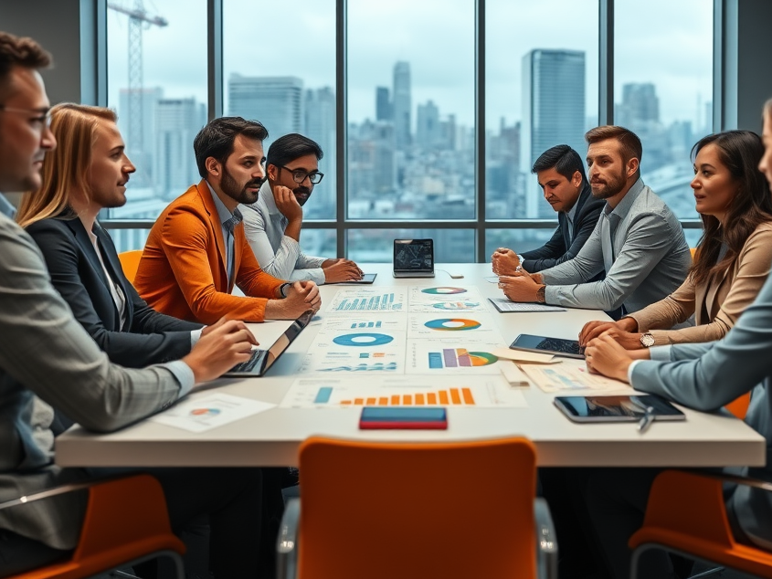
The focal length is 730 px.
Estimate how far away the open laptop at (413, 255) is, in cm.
387.7
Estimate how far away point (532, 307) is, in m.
2.859
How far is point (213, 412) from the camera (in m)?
1.560
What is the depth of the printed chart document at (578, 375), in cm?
180.4
